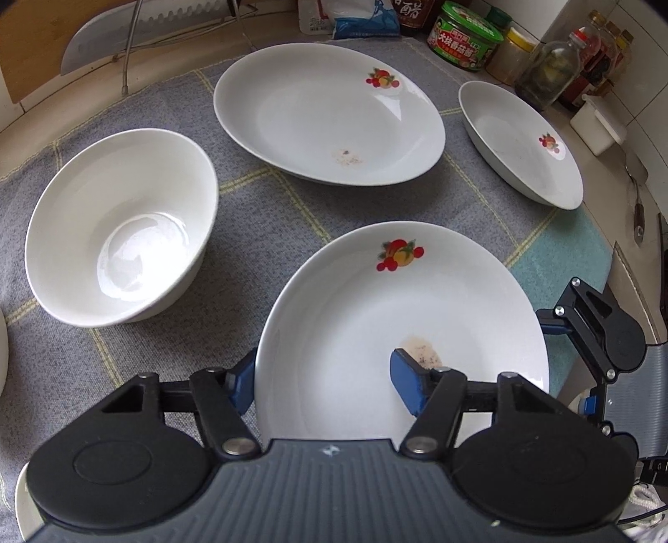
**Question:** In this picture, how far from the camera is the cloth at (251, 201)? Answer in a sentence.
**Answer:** It's roughly 19.4 centimeters from the lens.

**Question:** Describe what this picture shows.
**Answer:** White dishes, some with a red fruit design, sit on a gray cloth on a kitchen counter, with a black and gray gripper in the foreground and jars and bottles behind.

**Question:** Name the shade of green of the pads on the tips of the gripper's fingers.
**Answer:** They're not green; they're blue.

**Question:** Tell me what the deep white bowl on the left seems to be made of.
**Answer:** It looks like glazed ceramic.

